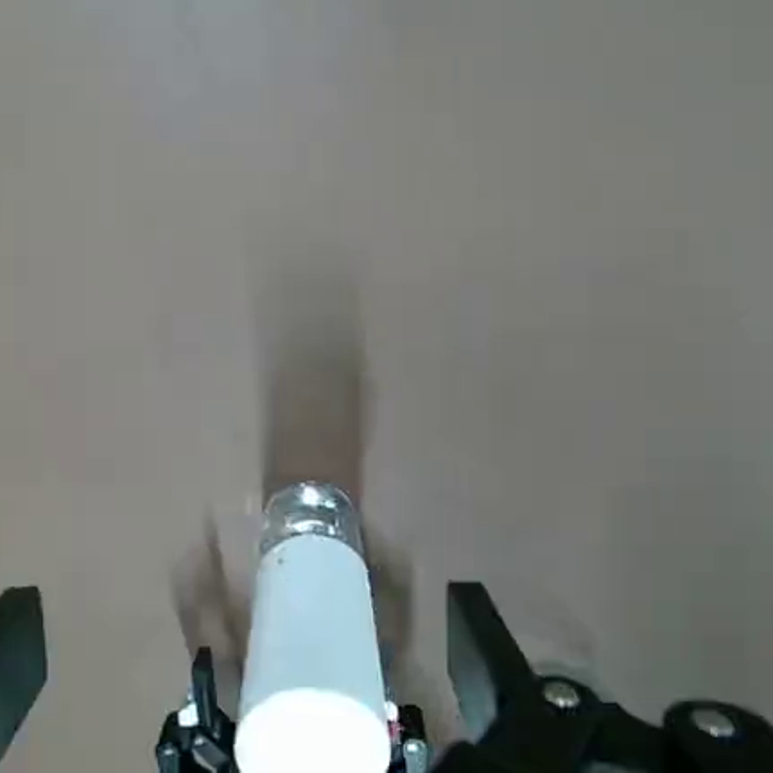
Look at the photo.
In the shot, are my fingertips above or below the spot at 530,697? above
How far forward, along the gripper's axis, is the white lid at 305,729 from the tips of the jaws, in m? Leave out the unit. 0.077
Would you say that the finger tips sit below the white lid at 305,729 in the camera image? no
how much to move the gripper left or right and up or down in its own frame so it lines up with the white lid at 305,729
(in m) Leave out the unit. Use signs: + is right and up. [+0.014, -0.090]
